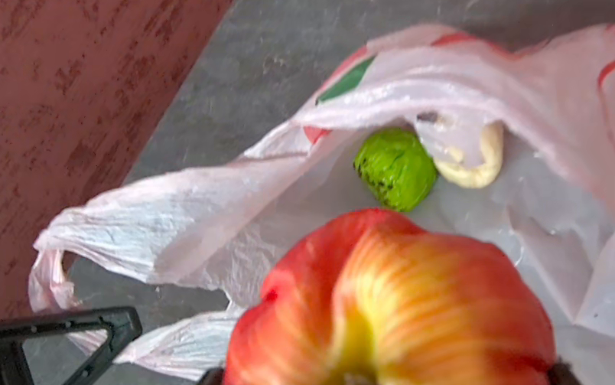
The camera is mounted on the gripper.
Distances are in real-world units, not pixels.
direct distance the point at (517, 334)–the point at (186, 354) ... 24.7 cm
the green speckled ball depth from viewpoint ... 45.2 cm
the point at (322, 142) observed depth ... 28.4 cm
